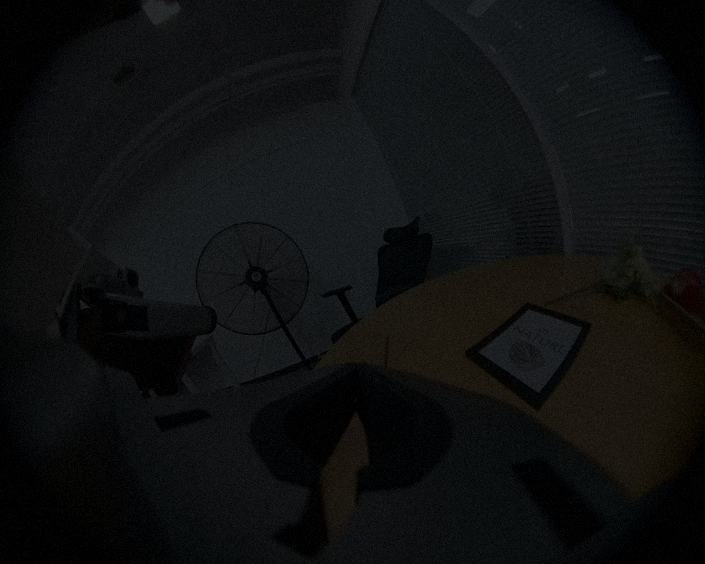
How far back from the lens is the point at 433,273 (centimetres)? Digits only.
130

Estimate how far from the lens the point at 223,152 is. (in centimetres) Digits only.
113

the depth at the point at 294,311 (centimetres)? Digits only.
117

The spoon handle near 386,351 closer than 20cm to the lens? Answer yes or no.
no

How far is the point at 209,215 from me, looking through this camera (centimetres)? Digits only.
120

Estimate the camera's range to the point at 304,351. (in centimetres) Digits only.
155

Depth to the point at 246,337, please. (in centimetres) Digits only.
142

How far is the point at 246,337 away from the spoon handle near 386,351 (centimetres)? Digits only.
161

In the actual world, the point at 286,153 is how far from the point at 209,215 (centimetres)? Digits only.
92

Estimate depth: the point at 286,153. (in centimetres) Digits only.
125

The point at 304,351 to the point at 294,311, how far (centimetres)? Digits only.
62

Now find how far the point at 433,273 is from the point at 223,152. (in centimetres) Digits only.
229

